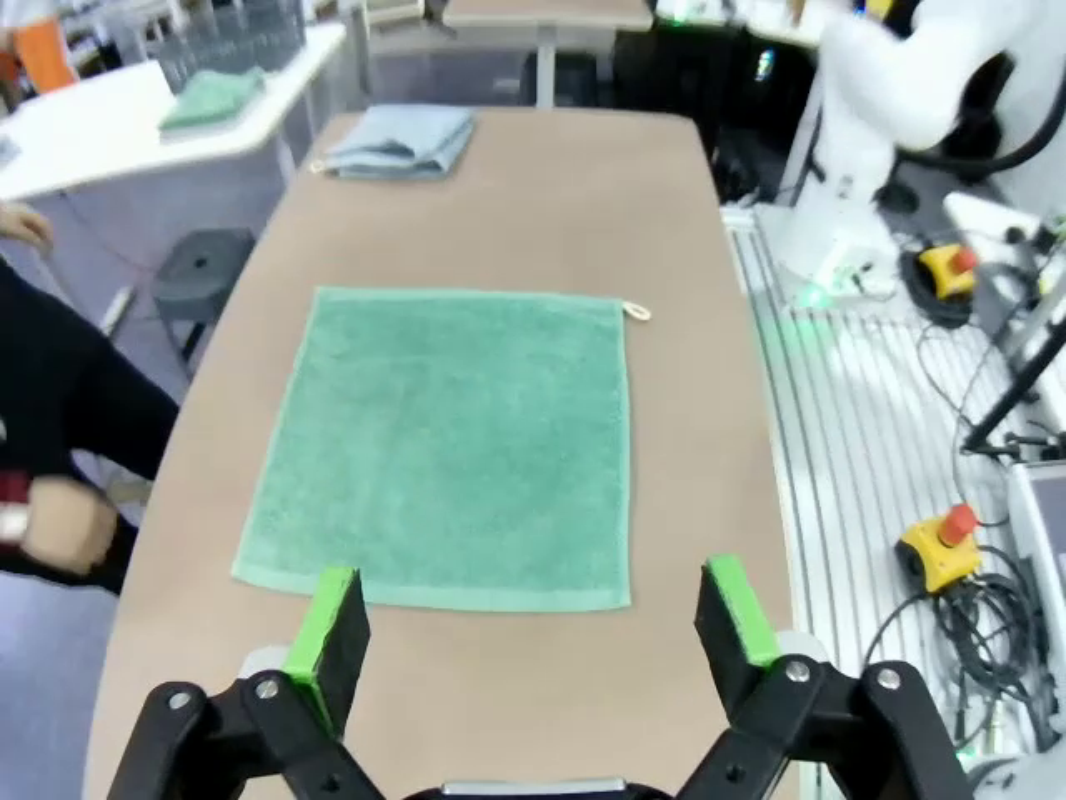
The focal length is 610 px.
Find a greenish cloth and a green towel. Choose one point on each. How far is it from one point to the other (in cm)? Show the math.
Greenish cloth: pixel (212, 99), depth ≈ 89.6 cm
Green towel: pixel (450, 457), depth ≈ 53.8 cm
Offset across the image ≈ 79.6 cm
Depth offset = 89.6 - 53.8 = 35.8 cm
Distance = sqrt(offset across the image^2 + depth offset^2) = sqrt(79.6^2 + 35.8^2) = 87.3 cm
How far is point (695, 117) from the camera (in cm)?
183.8
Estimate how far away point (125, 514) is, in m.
1.434
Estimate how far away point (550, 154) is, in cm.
81.2
